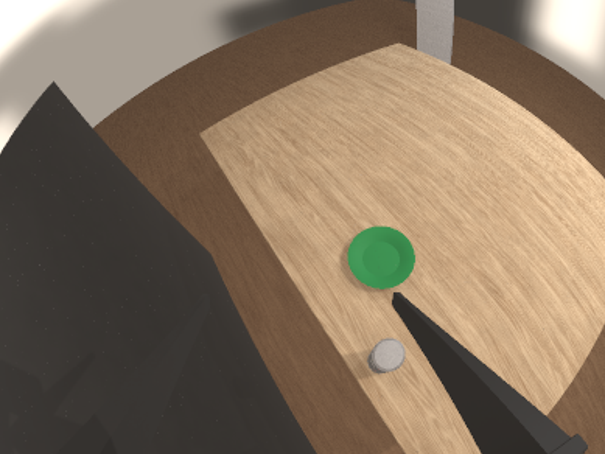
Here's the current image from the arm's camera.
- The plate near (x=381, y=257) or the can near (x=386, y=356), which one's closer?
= can
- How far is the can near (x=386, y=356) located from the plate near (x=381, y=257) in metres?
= 0.262
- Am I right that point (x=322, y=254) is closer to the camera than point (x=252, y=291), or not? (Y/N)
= Y
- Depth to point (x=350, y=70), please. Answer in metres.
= 1.052
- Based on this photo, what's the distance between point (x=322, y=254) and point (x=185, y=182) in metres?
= 1.701
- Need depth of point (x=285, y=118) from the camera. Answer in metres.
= 0.931
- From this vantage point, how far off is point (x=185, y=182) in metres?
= 1.977
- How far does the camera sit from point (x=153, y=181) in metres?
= 2.094
